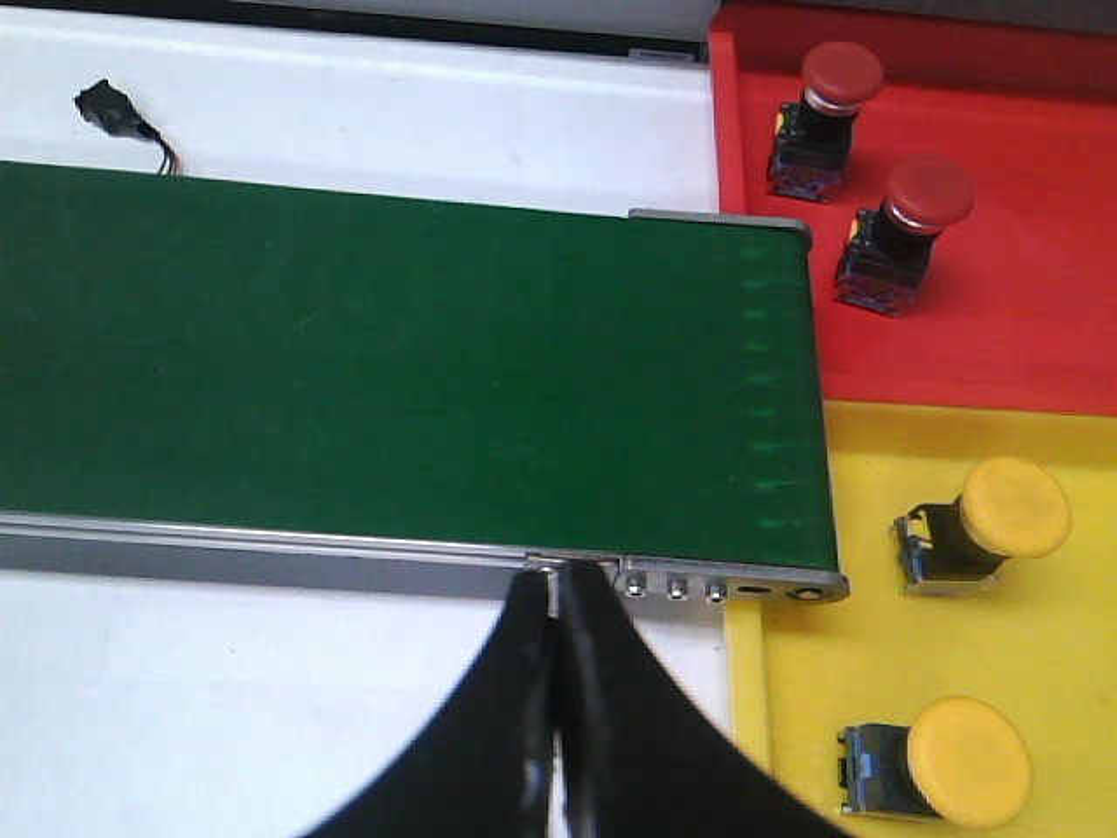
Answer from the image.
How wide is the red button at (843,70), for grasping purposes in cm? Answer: The red button at (843,70) has a width of 3.7 cm.
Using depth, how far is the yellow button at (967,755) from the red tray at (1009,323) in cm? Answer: Between the yellow button at (967,755) and the red tray at (1009,323), the distance is 24.6 cm.
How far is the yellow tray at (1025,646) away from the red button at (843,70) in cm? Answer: The distance from the yellow tray at (1025,646) to the red button at (843,70) is 26.5 cm.
